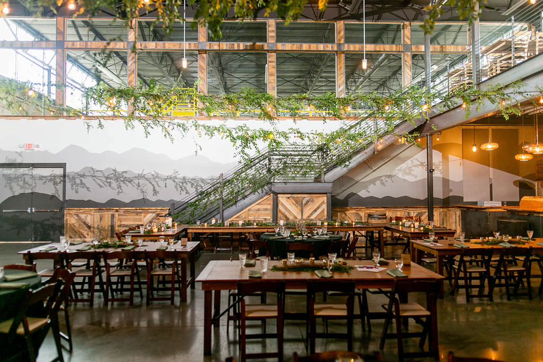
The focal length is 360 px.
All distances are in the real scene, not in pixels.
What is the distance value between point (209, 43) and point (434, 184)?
9281mm

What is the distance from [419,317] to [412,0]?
12.0 meters

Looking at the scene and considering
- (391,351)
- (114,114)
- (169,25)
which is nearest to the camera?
(169,25)

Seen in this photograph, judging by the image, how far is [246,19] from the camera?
495 inches

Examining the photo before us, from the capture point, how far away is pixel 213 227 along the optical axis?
9.11 metres

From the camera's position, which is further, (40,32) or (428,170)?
(40,32)

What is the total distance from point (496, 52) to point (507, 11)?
1008 millimetres

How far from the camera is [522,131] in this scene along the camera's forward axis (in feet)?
42.3

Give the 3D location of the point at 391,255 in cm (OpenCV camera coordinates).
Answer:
(320, 199, 962)

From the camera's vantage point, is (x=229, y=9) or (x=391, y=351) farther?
(x=229, y=9)

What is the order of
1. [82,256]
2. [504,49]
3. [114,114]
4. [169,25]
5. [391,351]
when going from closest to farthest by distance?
[169,25] < [391,351] < [82,256] < [504,49] < [114,114]

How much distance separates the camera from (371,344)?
3.84 m

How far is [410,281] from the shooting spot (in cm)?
339

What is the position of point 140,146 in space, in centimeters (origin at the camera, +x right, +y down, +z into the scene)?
(-442, -116, 1216)

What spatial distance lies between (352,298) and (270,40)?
1092 cm

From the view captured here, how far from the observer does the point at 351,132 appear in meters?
11.6

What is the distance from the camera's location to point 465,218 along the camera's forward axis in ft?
40.3

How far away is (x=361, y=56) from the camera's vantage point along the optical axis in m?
13.4

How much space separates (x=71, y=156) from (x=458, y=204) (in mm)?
13378

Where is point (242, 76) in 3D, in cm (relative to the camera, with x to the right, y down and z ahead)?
(-131, -474, 1638)

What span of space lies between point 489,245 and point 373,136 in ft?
17.4

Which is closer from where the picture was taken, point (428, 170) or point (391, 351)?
point (391, 351)

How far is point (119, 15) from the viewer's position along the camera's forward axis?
2.81 metres
